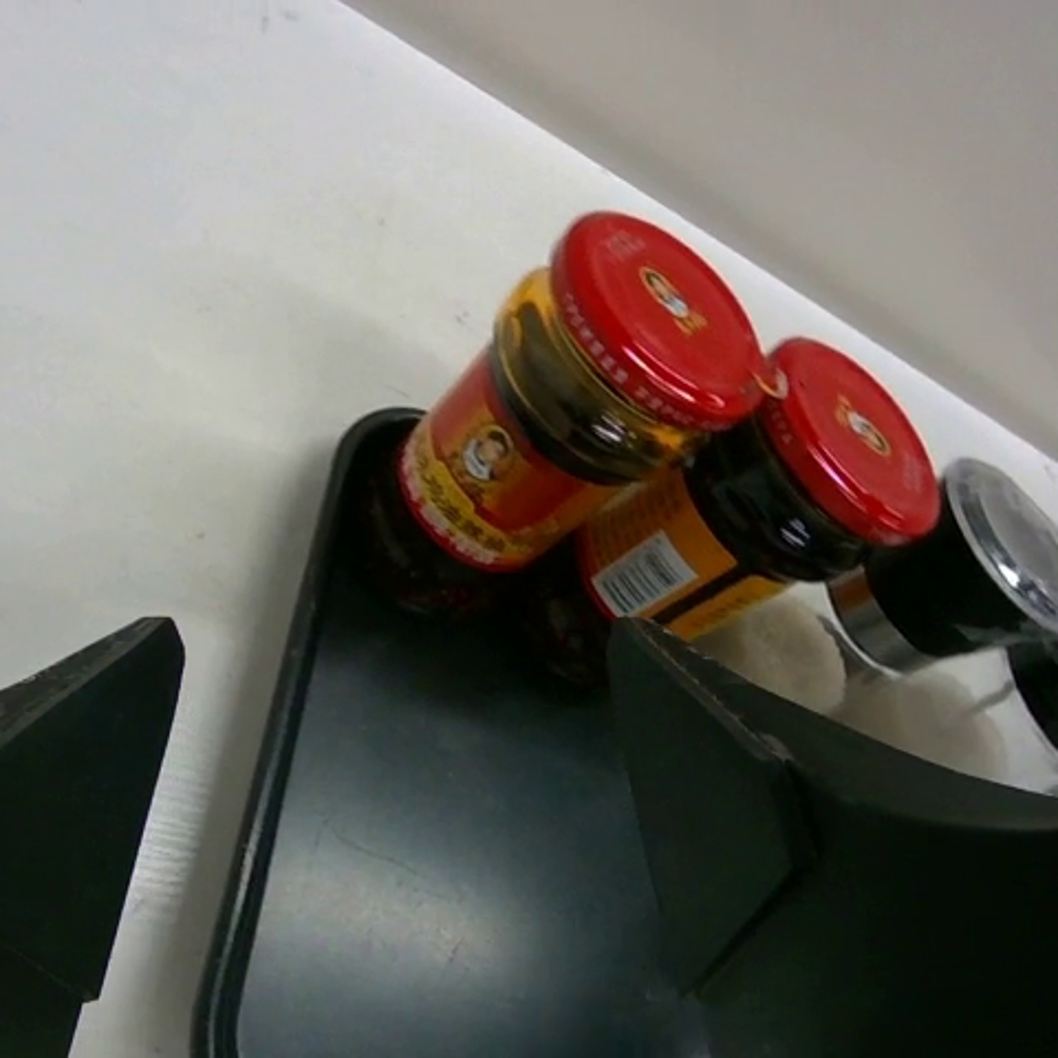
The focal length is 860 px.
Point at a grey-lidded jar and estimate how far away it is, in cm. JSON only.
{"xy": [990, 578], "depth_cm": 25.1}
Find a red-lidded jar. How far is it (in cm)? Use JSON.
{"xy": [622, 353], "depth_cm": 19.8}
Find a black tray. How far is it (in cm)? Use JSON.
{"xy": [441, 893], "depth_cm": 25.7}
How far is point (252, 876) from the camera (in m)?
0.217
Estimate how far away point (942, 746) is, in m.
0.340
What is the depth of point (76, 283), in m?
0.298
